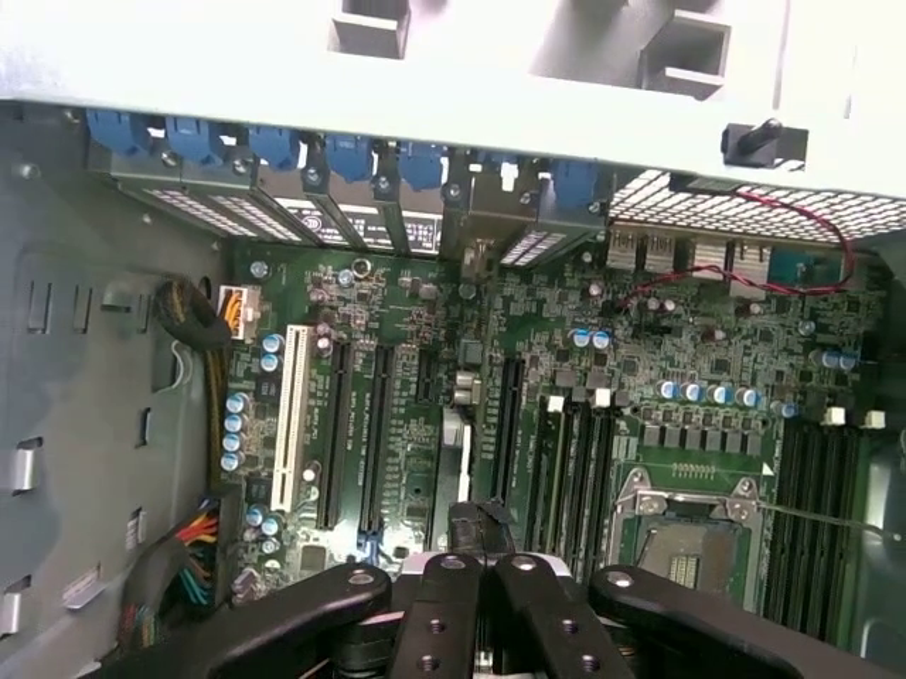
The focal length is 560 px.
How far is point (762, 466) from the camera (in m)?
0.28
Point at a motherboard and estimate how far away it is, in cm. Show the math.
Position in the image: (633, 425)
Edge pixels: (229, 399), (862, 437)
Apparent size = sqrt((862 - 229)^2 + (437 - 399)^2) = 634 px
Physical size ≈ 30.8 cm
Distance = focal length * physical size / apparent size = 560 * 30.8 / 634 = 27.2 cm
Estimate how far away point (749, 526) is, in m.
0.28
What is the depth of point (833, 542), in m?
0.28
